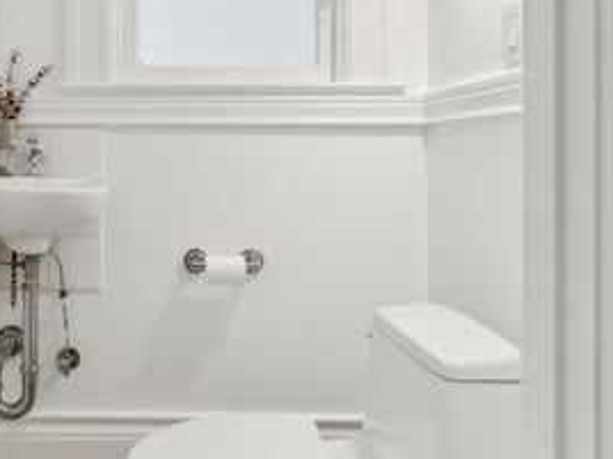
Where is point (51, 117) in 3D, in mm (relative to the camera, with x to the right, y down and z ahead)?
(-715, -314, 1794)

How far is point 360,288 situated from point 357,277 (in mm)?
32

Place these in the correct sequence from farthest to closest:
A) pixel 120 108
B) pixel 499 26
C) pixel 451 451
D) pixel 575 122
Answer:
pixel 120 108 → pixel 499 26 → pixel 451 451 → pixel 575 122

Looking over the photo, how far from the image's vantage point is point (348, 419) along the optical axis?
196 centimetres

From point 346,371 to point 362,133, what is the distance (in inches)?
26.0

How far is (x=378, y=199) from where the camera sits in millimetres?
1959

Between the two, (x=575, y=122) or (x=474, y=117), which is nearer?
(x=575, y=122)

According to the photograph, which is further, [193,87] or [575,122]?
[193,87]

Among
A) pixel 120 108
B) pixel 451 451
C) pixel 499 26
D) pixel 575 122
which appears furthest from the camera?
pixel 120 108

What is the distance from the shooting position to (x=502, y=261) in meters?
1.48

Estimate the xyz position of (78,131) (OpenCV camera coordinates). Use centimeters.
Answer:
(-64, -28, 181)

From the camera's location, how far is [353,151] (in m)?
1.94

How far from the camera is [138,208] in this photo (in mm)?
1854

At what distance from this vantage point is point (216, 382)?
6.25 feet

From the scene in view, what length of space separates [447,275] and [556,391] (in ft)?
4.37

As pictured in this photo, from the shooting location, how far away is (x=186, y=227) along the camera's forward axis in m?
1.88

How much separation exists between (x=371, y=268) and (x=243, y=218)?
38 cm

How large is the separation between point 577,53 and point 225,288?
1.52 m

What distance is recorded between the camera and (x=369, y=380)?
1.54 m

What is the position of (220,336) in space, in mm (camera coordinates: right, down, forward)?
(-249, 300, 1903)

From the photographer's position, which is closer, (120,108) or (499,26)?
(499,26)

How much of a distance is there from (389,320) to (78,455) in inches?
39.7

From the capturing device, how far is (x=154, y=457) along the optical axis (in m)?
1.31
